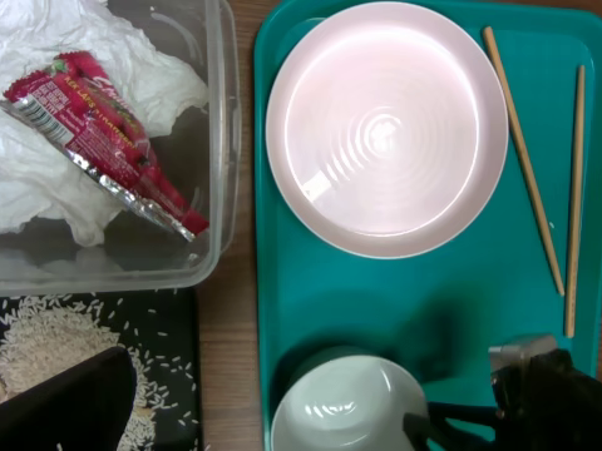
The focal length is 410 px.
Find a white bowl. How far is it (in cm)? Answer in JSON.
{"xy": [386, 119], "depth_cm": 31.5}
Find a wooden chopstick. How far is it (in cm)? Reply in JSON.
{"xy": [521, 145], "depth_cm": 33.9}
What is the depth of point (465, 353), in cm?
35.9
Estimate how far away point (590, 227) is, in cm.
36.0
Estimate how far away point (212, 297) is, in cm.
31.4
